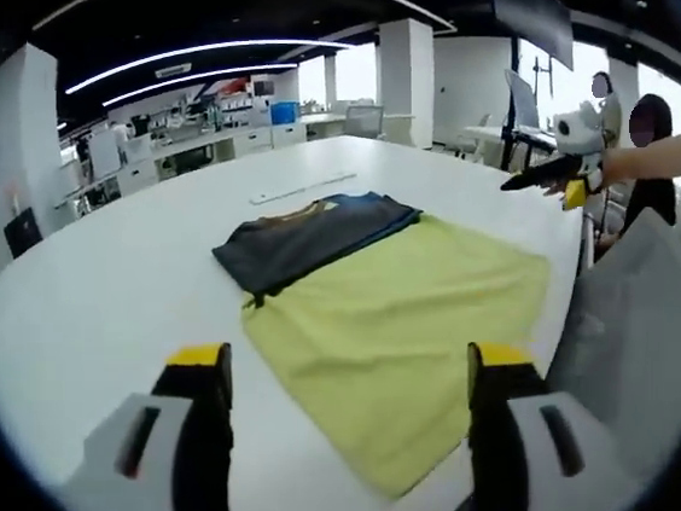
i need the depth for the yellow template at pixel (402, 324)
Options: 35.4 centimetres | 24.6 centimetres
24.6 centimetres
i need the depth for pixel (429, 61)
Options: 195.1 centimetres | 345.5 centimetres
345.5 centimetres
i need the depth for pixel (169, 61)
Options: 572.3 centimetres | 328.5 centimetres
328.5 centimetres
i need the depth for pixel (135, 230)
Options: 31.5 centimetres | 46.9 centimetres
46.9 centimetres
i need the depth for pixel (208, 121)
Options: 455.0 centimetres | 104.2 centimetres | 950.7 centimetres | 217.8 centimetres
455.0 centimetres
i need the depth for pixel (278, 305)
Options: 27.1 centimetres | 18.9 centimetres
27.1 centimetres
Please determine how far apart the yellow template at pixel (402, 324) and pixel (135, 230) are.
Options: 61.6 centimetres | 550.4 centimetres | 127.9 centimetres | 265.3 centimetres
61.6 centimetres
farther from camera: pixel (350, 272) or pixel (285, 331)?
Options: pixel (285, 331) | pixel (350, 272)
pixel (350, 272)
